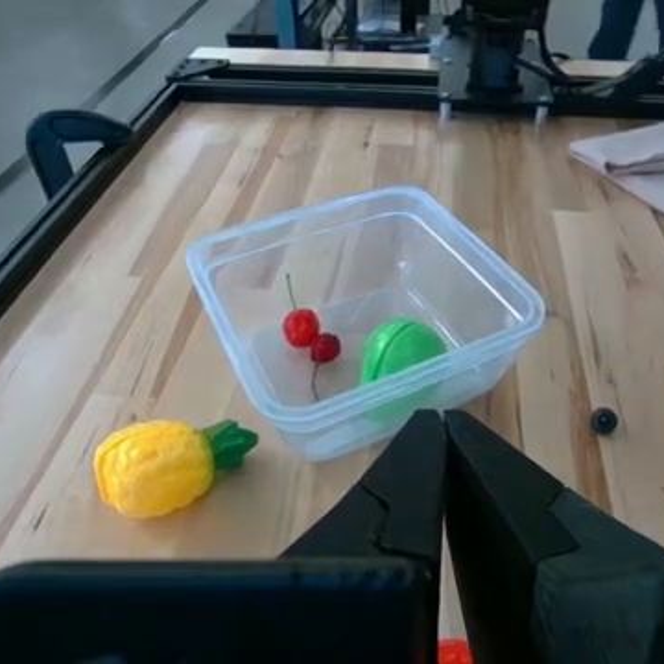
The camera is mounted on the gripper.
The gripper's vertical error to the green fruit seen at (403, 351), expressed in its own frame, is 7 cm down.
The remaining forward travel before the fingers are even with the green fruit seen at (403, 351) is 22 cm.
